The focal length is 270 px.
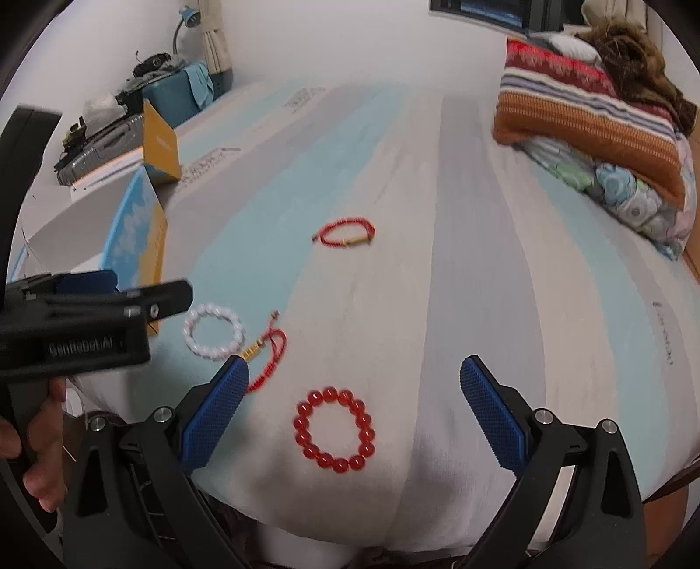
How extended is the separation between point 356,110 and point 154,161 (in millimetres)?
660

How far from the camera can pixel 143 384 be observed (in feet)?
0.694

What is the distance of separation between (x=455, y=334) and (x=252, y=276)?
0.239 meters

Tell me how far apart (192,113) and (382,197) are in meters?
1.131

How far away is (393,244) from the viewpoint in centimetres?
34.5

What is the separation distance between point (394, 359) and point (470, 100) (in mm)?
1154

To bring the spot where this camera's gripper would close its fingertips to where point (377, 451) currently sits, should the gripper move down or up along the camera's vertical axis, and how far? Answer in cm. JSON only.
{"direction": "down", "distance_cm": 10.3}

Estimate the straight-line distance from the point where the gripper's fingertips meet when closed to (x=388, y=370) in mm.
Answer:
124

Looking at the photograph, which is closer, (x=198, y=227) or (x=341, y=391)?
(x=341, y=391)

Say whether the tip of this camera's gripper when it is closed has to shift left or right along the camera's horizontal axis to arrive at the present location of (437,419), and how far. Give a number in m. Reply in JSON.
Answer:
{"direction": "right", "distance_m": 0.070}

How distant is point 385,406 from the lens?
222 mm

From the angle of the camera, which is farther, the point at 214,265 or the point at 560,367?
the point at 214,265

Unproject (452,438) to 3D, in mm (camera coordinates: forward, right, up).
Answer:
(202, 84, -136)

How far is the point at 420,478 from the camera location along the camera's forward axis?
0.591 ft

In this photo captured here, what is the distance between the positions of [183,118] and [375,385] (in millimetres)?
1306

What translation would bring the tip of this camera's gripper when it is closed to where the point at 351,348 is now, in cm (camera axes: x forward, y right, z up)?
(12.7, -0.7, -2.4)

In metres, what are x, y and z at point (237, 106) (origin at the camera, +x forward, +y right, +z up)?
(0.819, -0.481, 0.714)

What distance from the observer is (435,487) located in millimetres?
174

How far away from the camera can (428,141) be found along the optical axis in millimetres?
617

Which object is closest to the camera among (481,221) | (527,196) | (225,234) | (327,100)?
(225,234)

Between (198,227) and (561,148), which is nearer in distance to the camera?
(198,227)

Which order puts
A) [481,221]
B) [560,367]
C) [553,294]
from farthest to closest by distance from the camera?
[481,221], [553,294], [560,367]

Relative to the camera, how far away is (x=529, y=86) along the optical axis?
514mm

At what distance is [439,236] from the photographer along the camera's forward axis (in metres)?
0.361

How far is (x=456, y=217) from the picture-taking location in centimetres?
39.6

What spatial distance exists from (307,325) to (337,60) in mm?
1211

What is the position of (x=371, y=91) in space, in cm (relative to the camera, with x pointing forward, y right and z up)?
(87.8, 5.2, 77.7)
